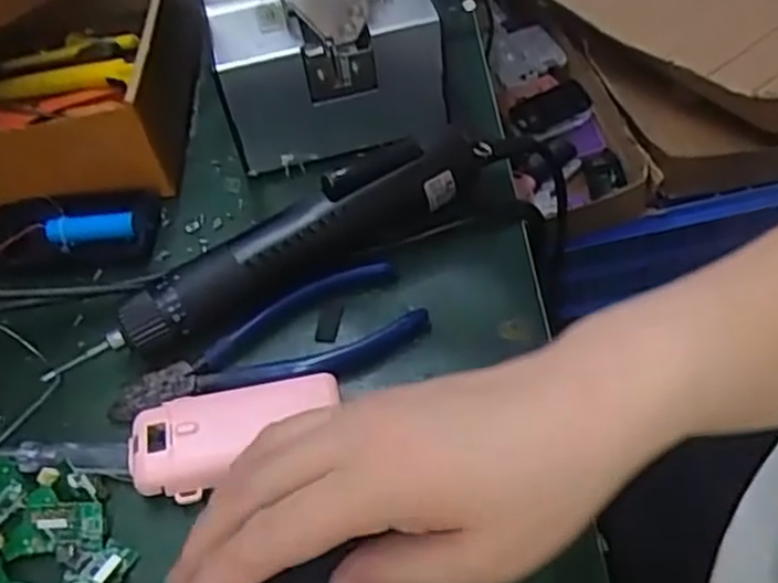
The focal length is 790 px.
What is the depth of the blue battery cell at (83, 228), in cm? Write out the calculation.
Edges: (44, 231), (133, 225)
True size parallel to the image plane ~ 5.0 cm
Size in pixels = sqrt((133 - 44)**2 + (231 - 225)**2) = 89 px
Distance = focal length * true size / size in pixels = 790 * 5.0 / 89 = 44.4 cm
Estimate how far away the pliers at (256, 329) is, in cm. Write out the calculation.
Edges: (109, 408), (395, 278)
True size parallel to the image plane ~ 15.0 cm
Size in pixels = sqrt((395 - 109)**2 + (408 - 278)**2) = 314 px
Distance = focal length * true size / size in pixels = 790 * 15.0 / 314 = 37.7 cm
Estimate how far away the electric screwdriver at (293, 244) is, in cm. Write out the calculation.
Edges: (39, 380), (491, 145)
True size parallel to the image plane ~ 25.4 cm
Size in pixels = sqrt((491 - 39)**2 + (380 - 145)**2) = 509 px
Distance = focal length * true size / size in pixels = 790 * 25.4 / 509 = 39.4 cm
